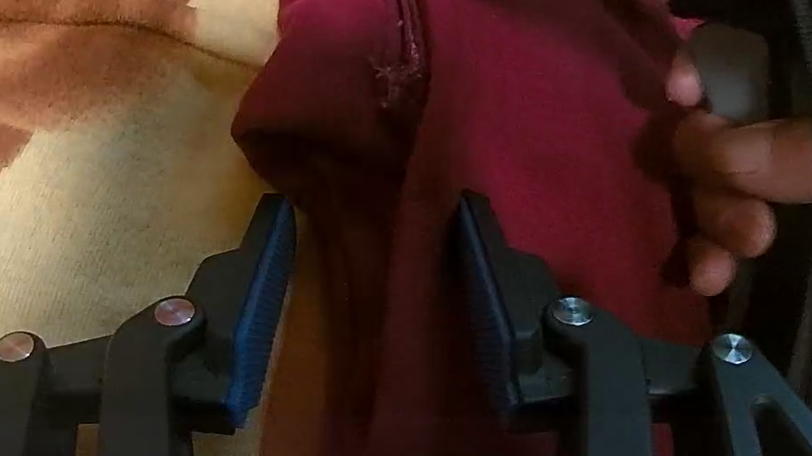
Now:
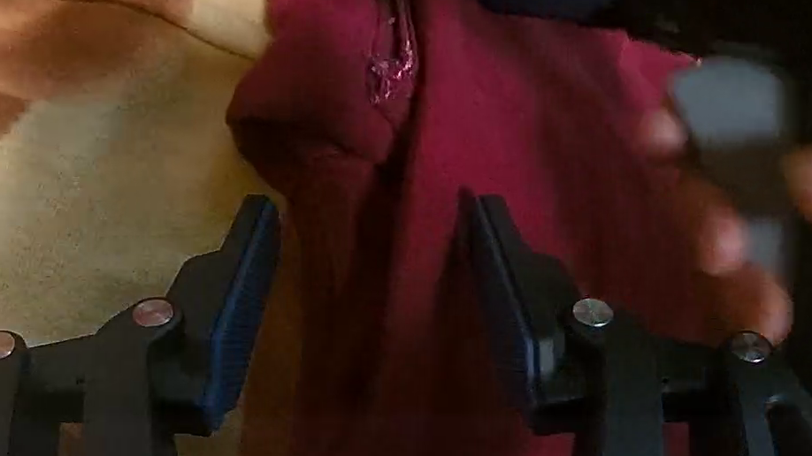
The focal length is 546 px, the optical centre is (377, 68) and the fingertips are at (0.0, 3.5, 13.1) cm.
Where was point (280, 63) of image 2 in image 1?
[285, 74]
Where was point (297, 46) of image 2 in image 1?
[302, 56]
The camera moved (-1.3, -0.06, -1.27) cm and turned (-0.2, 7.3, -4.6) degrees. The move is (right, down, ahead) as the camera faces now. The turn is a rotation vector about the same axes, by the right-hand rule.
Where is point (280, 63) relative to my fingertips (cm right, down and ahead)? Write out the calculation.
In image 1: (285, 74)
Lens distortion: small
Without the rotation = (285, 74) rotated by (0.2, -7.3, 4.6) degrees = (211, 62)
Disparity in x = 211 − 280 = -69 px
Pixels from centre = 211 − 377 = -166 px
Depth = (focal length × move right − pixels from centre × move ahead) / disparity = (546 × (-1.3) − (-166) × (-1.27)) / (-69) = (-709.8 − 210.82) / (-69) = -920.62 / (-69) = 13.3 cm
Right of the camera = (x − centre x) × depth / focal length = (280 − 377) × 13.3 / 546 = -2.4 cm
Down from the camera = (y − centre y) × depth / focal length = (63 − 68) × 13.3 / 546 = -0.1 cm
From the fingertips = (right, down, depth) − fingertips = (-2.4, -0.1, 13.3) − (0.0, 3.5, 13.1) = (-2.4, -3.6, 0.2) cm
Between the fingers? no
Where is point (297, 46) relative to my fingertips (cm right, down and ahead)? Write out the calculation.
In image 1: (302, 56)
Lens distortion: small
Without the rotation = (302, 56) rotated by (0.2, -7.3, 4.6) degrees = (231, 45)
Disparity in x = 231 − 297 = -66 px
Pixels from centre = 231 − 377 = -146 px
Depth = (focal length × move right − pixels from centre × move ahead) / disparity = (546 × (-1.3) − (-146) × (-1.27)) / (-66) = (-709.8 − 185.42) / (-66) = -895.22 / (-66) = 13.6 cm
Right of the camera = (x − centre x) × depth / focal length = (297 − 377) × 13.6 / 546 = -2.0 cm
Down from the camera = (y − centre y) × depth / focal length = (46 − 68) × 13.6 / 546 = -0.5 cm
From the fingertips = (right, down, depth) − fingertips = (-2.0, -0.5, 13.6) − (0.0, 3.5, 13.1) = (-2.0, -4.0, 0.5) cm
Between the fingers? no
